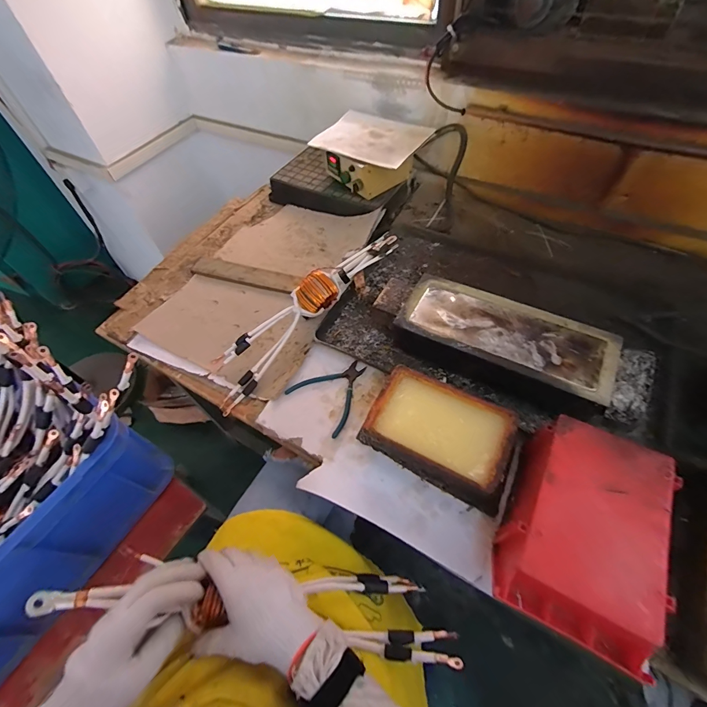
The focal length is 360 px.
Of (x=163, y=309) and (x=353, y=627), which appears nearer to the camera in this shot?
(x=353, y=627)

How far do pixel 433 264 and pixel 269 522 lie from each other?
2.061ft

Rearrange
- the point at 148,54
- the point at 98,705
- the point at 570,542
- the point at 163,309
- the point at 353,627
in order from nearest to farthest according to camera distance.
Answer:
the point at 98,705, the point at 570,542, the point at 353,627, the point at 163,309, the point at 148,54

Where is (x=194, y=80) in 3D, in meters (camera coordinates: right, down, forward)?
(-0.564, -0.972, 1.273)

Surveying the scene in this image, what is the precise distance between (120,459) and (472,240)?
847mm

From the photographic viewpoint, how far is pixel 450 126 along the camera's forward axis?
89.8 cm

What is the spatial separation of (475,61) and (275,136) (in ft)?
2.407

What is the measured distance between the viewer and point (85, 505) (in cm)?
53.3

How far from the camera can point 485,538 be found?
19.83 inches

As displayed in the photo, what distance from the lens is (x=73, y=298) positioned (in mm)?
2119

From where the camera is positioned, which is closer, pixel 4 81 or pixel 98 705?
pixel 98 705

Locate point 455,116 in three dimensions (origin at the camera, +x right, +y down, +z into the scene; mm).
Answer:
(249, -581, 878)

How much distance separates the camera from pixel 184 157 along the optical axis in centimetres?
141.0

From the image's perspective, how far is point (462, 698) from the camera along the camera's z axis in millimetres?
1056

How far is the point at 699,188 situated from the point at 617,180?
0.148 metres

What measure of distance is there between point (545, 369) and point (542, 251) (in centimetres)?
41.8

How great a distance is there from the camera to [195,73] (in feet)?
4.108

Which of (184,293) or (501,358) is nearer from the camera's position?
(501,358)

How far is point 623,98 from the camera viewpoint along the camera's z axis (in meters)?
0.700

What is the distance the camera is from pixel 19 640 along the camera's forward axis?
54.2cm

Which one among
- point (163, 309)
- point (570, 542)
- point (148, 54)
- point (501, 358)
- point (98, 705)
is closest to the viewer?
point (98, 705)

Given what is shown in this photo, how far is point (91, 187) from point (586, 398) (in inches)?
68.89

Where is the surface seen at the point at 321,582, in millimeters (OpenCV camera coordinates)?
(-43, 312, 488)
